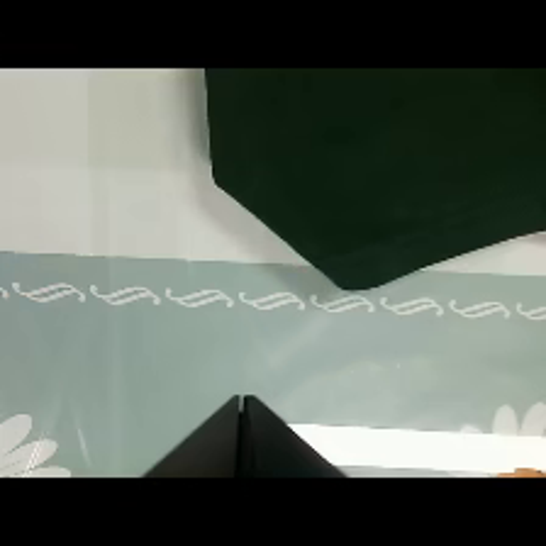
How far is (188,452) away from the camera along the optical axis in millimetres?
144

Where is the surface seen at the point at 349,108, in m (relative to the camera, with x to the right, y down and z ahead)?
(0.050, -0.087, 0.248)

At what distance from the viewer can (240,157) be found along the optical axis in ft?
0.84

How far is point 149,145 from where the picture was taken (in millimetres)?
253

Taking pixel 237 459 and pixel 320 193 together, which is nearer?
pixel 237 459

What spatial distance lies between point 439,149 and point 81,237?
0.569ft

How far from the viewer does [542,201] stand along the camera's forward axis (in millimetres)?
273

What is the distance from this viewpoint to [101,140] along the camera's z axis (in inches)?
9.90

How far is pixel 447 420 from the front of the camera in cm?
32.2

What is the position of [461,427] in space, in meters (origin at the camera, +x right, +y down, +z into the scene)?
(0.130, 0.072, 0.324)

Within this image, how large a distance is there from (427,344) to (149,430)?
16.0cm

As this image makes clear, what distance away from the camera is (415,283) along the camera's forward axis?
0.29m

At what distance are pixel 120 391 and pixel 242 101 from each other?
162 millimetres

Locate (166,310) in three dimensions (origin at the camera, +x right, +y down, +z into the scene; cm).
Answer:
(-3.6, 0.4, 28.6)

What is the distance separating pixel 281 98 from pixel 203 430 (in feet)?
0.51

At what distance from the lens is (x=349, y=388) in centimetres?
31.1

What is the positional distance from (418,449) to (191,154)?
21.3 centimetres

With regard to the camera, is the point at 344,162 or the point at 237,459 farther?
the point at 344,162

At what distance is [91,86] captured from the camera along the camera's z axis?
24.3cm

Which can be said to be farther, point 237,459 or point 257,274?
point 257,274

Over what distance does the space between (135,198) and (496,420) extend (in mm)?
237
